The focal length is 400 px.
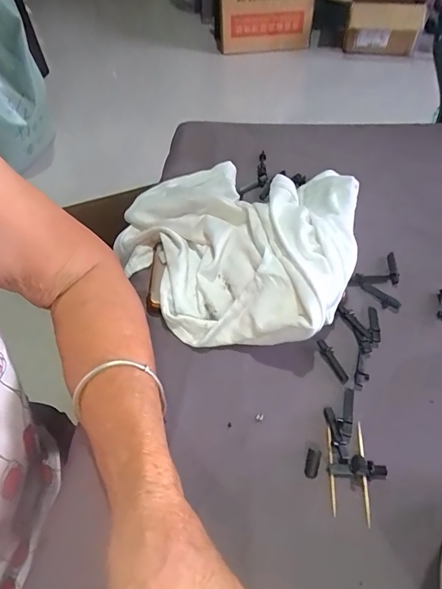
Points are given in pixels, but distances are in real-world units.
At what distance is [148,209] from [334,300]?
0.21 metres

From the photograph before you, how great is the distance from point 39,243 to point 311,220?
20.1cm

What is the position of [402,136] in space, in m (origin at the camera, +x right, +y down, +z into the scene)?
(0.220, -0.192, 0.481)

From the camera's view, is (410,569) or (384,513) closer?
(410,569)

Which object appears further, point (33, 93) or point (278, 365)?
point (33, 93)

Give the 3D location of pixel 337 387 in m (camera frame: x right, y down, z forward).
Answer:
(0.084, 0.067, 0.286)

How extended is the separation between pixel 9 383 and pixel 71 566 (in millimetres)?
121

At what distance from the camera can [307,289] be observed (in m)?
0.28

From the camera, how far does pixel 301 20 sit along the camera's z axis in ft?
5.53

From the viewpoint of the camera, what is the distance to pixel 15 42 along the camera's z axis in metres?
1.02

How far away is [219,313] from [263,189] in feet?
0.58

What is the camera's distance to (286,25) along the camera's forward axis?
5.684 ft

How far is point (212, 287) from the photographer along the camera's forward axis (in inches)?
12.94

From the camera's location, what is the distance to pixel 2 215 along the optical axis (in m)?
0.24

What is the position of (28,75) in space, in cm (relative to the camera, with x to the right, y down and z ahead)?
(-51.9, -59.0, 106.8)

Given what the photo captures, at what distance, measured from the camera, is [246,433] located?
0.27 metres

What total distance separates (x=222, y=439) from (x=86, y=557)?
0.11 metres

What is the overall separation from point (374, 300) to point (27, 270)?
0.875 ft

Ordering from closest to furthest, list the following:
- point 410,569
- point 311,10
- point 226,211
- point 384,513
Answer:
point 410,569
point 384,513
point 226,211
point 311,10

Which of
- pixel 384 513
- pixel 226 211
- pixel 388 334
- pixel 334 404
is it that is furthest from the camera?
pixel 226 211

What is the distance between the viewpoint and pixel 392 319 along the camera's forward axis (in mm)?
323

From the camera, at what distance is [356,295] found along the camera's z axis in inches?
13.34

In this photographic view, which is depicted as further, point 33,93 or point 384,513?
point 33,93
